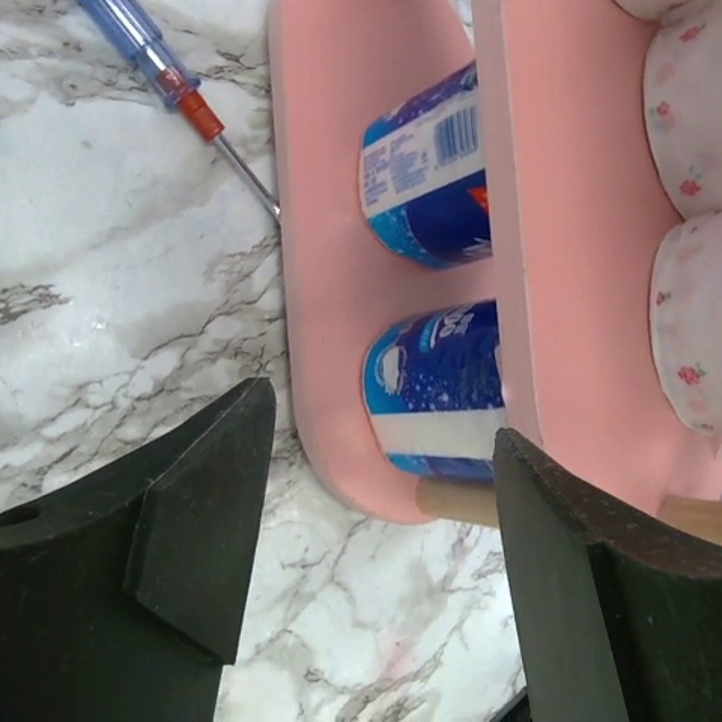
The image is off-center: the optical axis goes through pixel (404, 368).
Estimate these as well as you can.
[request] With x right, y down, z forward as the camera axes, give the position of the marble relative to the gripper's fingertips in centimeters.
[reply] (-14.3, -5.4, 15.7)
